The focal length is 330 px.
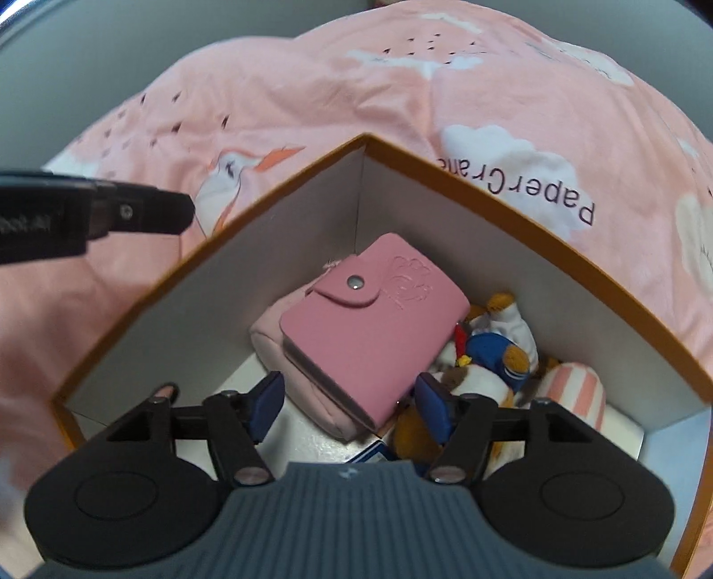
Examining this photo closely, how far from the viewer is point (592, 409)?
0.493ft

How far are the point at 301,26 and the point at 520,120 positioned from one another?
1.52 metres

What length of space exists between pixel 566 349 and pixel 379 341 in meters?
0.13

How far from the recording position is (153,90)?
0.34 m

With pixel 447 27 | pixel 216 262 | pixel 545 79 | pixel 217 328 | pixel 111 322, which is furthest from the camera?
pixel 447 27

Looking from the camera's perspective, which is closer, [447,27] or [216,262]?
[216,262]

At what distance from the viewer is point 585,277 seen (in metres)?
0.15

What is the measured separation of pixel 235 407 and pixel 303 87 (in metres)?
0.36

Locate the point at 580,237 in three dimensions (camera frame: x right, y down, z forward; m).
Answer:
(0.191, -0.054, 0.228)

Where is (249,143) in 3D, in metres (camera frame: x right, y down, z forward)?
(-0.107, -0.166, 0.311)

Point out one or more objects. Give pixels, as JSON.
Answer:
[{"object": "paler pink soft pouch", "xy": [272, 334]}]

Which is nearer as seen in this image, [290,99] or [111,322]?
[111,322]

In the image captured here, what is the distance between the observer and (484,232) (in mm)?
175

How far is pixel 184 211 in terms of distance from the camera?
0.408 feet

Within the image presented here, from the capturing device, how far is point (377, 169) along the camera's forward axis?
0.19 metres

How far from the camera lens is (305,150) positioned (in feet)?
0.99

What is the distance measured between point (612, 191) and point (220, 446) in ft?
1.11

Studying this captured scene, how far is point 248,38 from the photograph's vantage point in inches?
15.42
